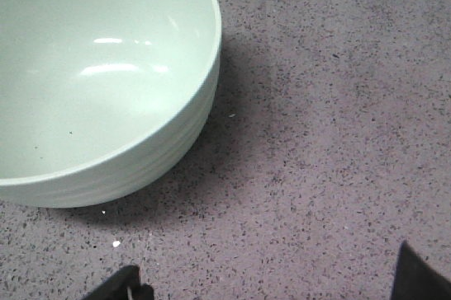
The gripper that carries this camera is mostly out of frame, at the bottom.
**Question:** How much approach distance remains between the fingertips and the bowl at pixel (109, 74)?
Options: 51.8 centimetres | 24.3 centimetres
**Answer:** 24.3 centimetres

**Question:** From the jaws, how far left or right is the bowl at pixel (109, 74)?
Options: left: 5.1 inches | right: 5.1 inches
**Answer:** left: 5.1 inches

